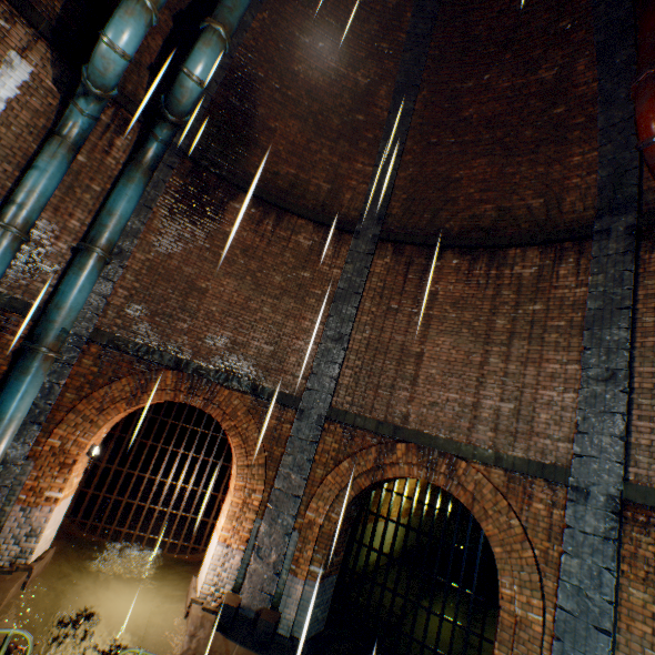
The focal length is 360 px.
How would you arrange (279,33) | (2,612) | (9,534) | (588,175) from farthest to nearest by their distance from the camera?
(279,33)
(588,175)
(9,534)
(2,612)

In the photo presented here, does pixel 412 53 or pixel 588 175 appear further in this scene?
pixel 412 53

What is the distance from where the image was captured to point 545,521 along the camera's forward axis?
19.9 feet

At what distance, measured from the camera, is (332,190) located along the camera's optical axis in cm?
1025

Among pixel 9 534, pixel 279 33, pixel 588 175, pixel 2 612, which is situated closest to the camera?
pixel 2 612

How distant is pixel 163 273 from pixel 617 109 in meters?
10.6

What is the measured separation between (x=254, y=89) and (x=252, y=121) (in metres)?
0.83

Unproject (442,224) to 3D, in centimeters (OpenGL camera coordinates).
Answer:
(306, 273, -956)

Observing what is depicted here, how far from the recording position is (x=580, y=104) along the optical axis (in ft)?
27.2

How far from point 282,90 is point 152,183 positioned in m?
4.62

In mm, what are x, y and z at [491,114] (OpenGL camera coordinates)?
(4290, 5571, -9464)

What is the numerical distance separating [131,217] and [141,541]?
30.5 feet

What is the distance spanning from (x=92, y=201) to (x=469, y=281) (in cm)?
869

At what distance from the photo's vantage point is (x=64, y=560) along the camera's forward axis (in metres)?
7.89

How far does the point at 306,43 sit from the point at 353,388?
9357mm

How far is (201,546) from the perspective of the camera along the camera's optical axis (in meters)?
9.94

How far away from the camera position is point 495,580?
57.9ft

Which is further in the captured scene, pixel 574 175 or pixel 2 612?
pixel 574 175

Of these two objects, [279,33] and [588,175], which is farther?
[279,33]

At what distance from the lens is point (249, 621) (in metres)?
6.97

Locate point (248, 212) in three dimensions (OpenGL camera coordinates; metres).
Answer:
(-2.14, 3.07, -9.53)

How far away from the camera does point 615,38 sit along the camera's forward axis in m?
7.67

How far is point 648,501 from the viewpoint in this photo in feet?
17.1
